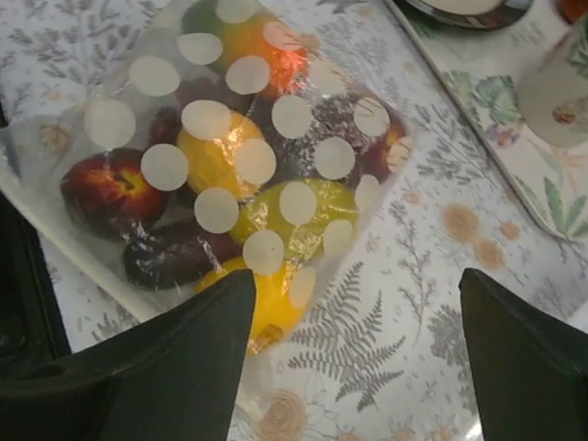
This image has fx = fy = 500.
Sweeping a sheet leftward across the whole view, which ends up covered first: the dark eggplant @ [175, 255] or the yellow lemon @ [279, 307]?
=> the yellow lemon
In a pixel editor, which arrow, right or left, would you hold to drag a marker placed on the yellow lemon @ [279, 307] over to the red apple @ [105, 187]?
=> left
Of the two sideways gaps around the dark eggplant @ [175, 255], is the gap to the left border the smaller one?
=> yes
